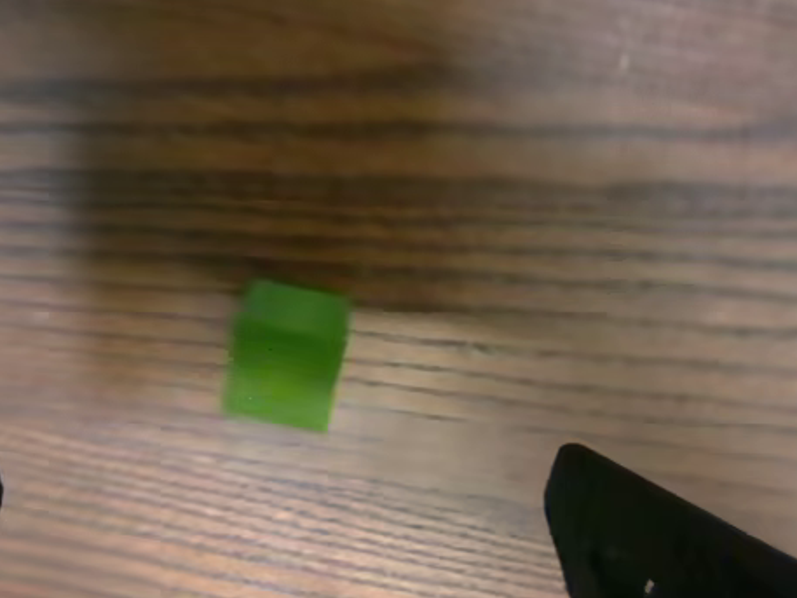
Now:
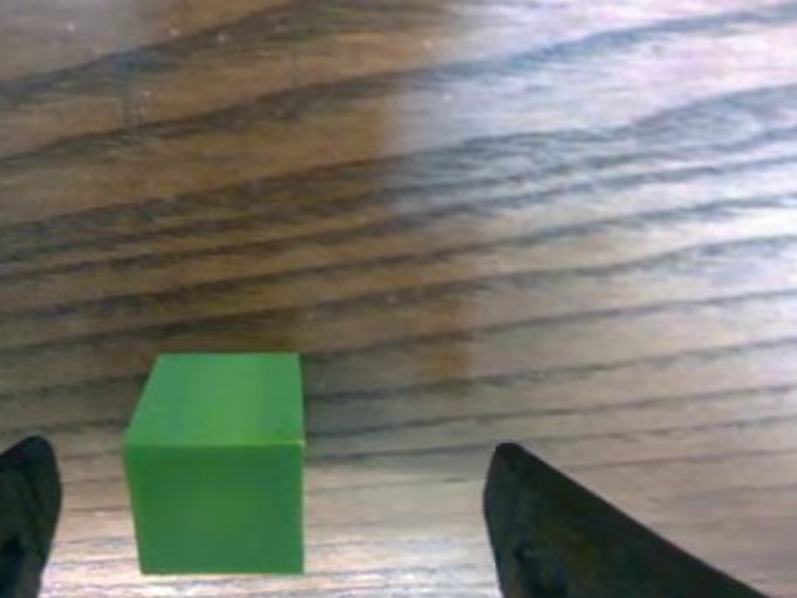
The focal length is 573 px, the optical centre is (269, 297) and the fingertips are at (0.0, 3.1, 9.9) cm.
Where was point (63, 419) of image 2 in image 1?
[175, 309]
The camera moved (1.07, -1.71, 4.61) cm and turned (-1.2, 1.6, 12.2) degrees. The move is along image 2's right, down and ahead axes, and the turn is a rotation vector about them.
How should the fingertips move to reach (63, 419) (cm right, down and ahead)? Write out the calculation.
In image 1: (175, 309)
Lens distortion: small
Without the rotation = (175, 309) rotated by (1.2, -1.6, -12.2) degrees = (162, 318)
Shift in y = 318 − 419 = -101 px
Pixels from centre = 318 − 297 = 21 px
Depth = (focal length × move down − pixels from centre × move ahead) / shift = (573 × (-1.71) − 21 × 4.61) / (-101) = (-979.83 − 96.81) / (-101) = -1076.64 / (-101) = 10.7 cm
Right of the camera = (x − centre x) × depth / focal length = (63 − 269) × 10.7 / 573 = -3.8 cm
Down from the camera = (y − centre y) × depth / focal length = (419 − 297) × 10.7 / 573 = 2.3 cm
Offset = (right, down, depth) − fingertips = (-3.8, 2.3, 10.7) − (0.0, 3.1, 9.9) = (-3.8, -0.8, 0.8) cm
Between the fingers? maybe
